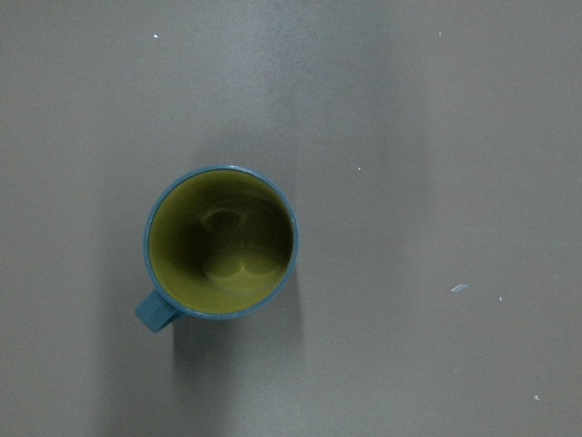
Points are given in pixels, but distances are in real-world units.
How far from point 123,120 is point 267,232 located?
14.3 centimetres

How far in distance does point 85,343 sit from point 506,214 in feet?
1.09

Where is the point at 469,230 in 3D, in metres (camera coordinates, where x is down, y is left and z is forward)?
(0.010, -0.136, 0.321)

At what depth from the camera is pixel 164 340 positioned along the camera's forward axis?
1.027 feet

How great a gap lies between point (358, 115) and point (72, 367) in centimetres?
28.8

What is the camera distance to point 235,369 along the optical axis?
1.023ft

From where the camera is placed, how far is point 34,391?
12.19 inches

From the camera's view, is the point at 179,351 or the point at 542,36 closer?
the point at 179,351

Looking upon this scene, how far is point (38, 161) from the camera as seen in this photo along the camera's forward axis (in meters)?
0.32

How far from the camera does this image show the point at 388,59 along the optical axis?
1.092ft

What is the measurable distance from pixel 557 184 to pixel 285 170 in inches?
8.30

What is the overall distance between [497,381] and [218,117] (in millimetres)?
289

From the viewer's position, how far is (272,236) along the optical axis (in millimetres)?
316

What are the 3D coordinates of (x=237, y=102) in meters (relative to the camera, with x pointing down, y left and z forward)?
(-0.090, 0.043, 0.329)

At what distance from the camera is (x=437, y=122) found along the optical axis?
329mm

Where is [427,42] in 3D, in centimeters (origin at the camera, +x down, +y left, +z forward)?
(-13.9, -10.8, 33.4)

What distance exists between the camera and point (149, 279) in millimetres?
319

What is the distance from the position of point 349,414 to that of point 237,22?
313mm

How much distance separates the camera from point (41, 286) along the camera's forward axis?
0.32 metres

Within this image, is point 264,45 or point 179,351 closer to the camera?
point 179,351
